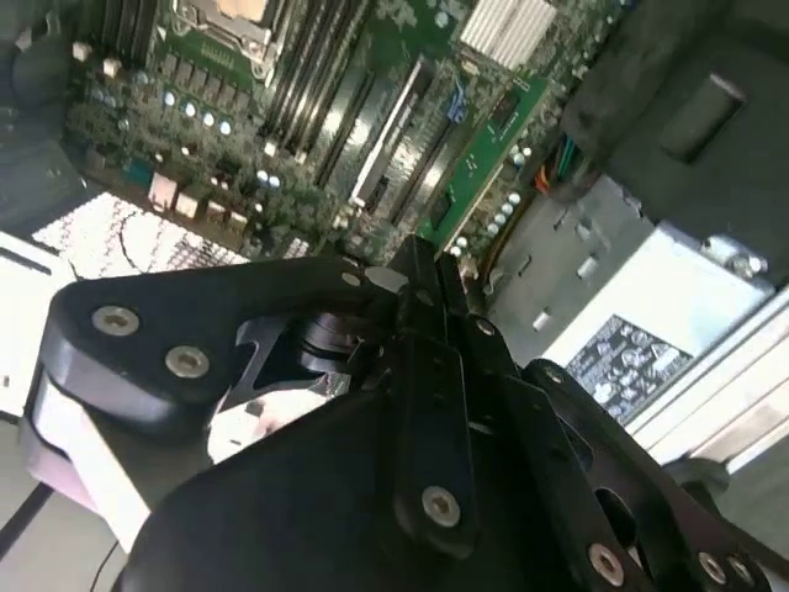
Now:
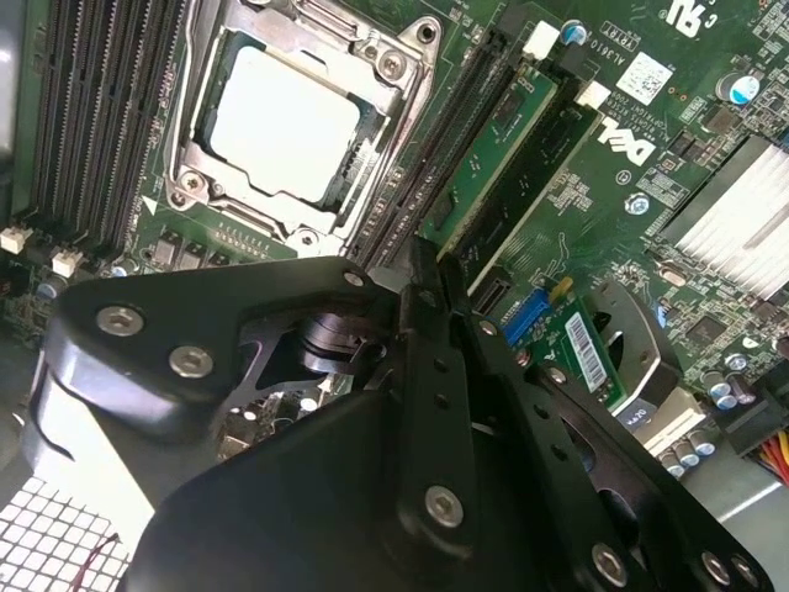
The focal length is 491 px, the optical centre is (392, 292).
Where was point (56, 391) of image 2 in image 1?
on the gripper
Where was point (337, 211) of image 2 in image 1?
[271, 27]
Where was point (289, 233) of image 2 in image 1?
[244, 45]
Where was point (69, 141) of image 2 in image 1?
out of view
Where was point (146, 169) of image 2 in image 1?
[160, 7]
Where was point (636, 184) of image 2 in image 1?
[439, 6]
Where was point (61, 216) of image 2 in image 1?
[108, 41]
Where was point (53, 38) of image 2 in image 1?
out of view
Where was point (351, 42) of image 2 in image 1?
out of view
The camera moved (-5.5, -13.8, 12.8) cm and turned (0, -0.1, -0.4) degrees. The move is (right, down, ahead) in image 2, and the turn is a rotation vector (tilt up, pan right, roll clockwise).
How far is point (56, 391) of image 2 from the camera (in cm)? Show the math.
In image 1: it moves with the camera, so can't triangulate
Depth by eye ≈ 7.2 cm
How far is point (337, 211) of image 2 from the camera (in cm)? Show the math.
In image 1: (271, 27)
Lens distortion: small
Corrected for the turn = (271, 27) rotated by (0, 0.1, 0.4) degrees = (274, 26)
Shift in y = 26 - 211 = -185 px
Pixels from centre = 26 - 292 = -266 px
Depth = (focal length × move down - pixels from centre × move ahead) / shift = (491 × (-13.8) - (-266) × 12.8) / (-185) = (-6775.8 - (-3404.8)) / (-185) = -3371 / (-185) = 18.2 cm
